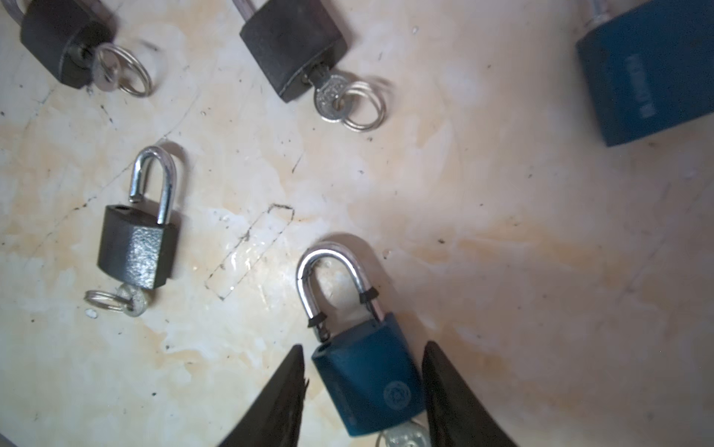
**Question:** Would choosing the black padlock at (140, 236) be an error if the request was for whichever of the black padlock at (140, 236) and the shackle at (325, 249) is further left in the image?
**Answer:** no

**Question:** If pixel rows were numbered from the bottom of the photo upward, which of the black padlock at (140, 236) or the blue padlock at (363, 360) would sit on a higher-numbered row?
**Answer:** the black padlock

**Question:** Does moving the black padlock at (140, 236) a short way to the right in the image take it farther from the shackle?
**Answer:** no

